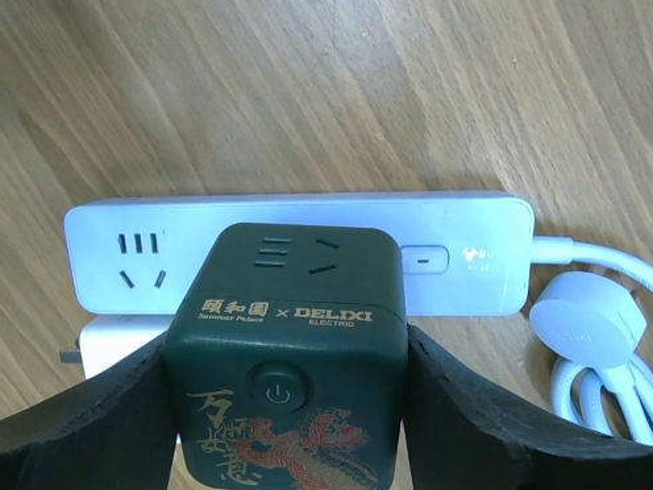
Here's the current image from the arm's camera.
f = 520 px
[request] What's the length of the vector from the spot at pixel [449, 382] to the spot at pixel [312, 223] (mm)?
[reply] 99 millimetres.
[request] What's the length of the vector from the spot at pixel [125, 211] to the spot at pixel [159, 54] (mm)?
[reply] 64 millimetres.
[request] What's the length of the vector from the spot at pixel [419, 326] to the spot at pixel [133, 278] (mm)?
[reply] 119 millimetres.
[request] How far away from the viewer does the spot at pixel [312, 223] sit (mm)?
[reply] 187 millimetres.
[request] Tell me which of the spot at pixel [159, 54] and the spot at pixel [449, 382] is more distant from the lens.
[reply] The spot at pixel [159, 54].
